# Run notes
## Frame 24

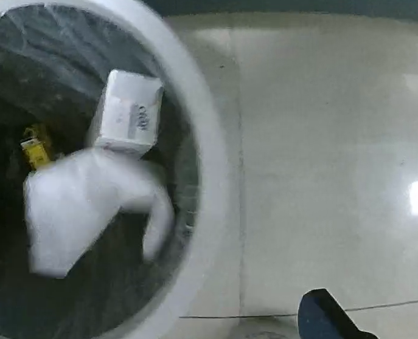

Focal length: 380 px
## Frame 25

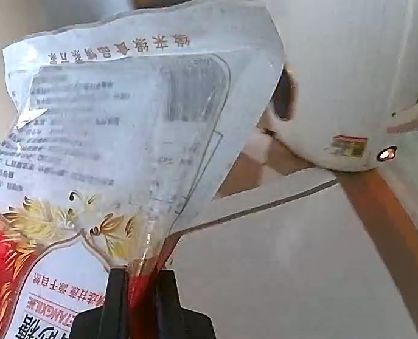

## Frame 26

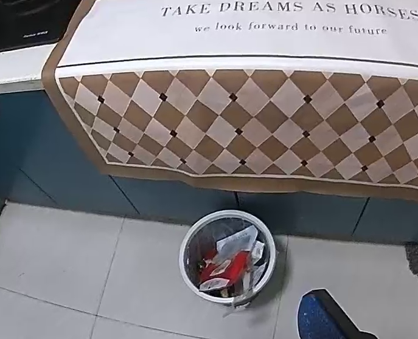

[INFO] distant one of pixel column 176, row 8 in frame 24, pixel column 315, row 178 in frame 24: pixel column 315, row 178 in frame 24
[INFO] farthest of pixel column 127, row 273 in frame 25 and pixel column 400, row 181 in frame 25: pixel column 400, row 181 in frame 25
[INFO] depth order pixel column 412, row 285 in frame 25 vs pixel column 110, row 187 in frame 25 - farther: pixel column 412, row 285 in frame 25
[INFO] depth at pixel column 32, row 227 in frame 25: 4.8 inches
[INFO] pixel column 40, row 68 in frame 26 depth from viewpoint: 26.7 inches
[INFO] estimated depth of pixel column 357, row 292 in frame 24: 16.1 inches
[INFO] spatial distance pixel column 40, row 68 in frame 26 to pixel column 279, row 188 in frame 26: 22.9 inches
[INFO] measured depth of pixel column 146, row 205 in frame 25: 4.5 inches
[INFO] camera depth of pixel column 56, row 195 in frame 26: 49.2 inches
